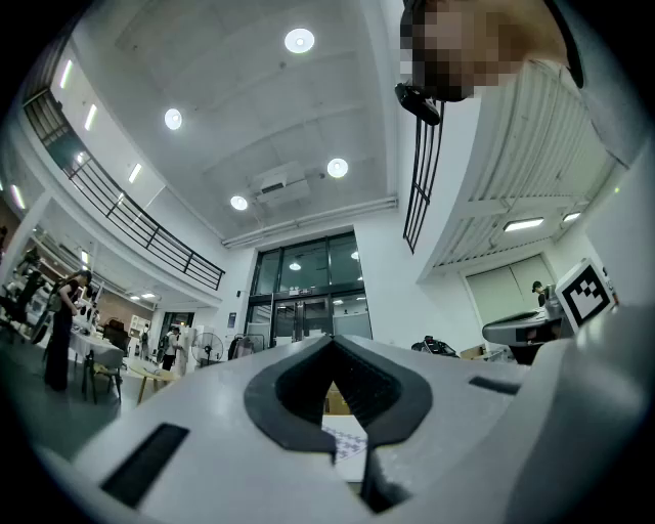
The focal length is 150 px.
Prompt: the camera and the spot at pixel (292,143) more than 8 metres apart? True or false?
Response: false

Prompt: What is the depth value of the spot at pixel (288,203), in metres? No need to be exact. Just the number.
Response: 4.70

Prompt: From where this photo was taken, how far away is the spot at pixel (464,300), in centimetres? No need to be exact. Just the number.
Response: 294

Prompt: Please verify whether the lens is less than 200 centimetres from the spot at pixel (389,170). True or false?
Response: false

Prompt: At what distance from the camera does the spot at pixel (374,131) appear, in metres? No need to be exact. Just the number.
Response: 3.03

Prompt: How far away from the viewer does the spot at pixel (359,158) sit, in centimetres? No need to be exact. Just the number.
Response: 363

